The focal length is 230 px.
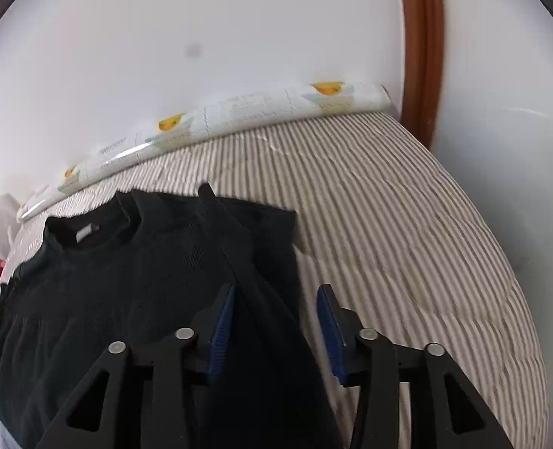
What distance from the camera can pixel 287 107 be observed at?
1.017 ft

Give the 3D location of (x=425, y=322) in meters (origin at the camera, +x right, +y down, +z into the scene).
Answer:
(0.106, 0.069, 0.131)

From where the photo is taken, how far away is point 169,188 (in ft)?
0.884

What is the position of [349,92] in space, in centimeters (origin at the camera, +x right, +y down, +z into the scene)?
(11.4, -20.6, 31.1)

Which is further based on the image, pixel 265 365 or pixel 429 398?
pixel 265 365

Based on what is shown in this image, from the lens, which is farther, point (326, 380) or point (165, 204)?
point (165, 204)

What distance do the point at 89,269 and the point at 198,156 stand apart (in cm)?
20.5

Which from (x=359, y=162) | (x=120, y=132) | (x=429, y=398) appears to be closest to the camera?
(x=429, y=398)

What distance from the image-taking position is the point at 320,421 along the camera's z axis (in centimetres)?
9.5

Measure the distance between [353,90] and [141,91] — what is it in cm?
34.3

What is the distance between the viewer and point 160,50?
0.252 m

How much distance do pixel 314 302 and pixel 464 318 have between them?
122 mm

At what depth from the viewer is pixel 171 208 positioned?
221 mm

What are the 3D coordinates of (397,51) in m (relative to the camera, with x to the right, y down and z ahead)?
(0.209, -0.302, 0.282)

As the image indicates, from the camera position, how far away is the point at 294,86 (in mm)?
324

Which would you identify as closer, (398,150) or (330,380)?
(330,380)

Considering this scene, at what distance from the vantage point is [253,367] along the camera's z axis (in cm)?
11.8

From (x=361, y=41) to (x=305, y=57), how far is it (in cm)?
10.1

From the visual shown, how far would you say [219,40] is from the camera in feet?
0.854

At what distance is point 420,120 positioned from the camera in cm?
34.5

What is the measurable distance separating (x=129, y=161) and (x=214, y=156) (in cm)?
15.9

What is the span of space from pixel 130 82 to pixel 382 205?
41.0 cm

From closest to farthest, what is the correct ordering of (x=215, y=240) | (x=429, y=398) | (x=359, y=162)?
(x=429, y=398) → (x=215, y=240) → (x=359, y=162)
